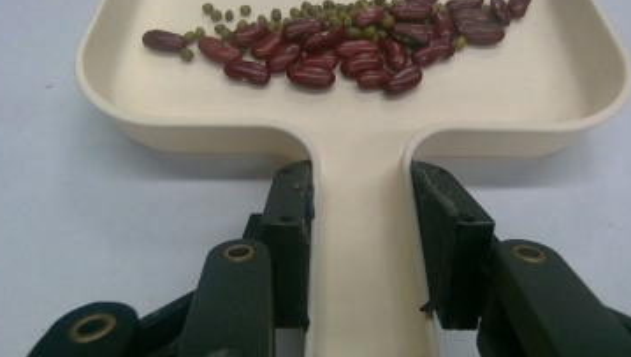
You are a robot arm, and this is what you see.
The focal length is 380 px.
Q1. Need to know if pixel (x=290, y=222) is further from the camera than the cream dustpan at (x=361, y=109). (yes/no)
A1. No

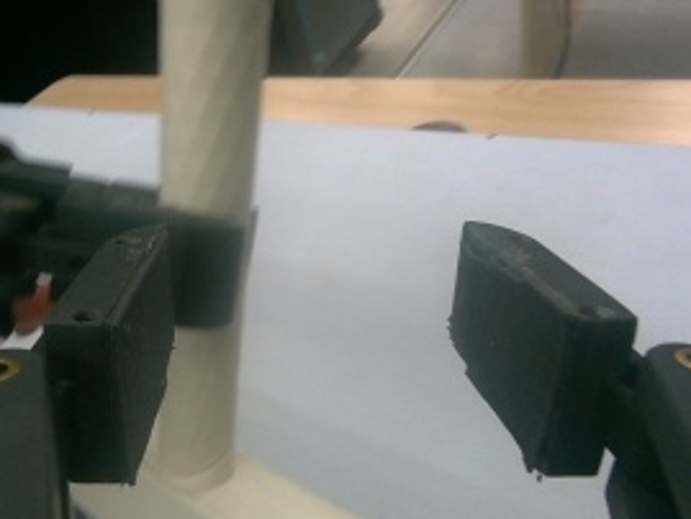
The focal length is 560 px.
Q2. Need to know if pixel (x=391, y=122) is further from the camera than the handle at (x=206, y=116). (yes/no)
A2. Yes

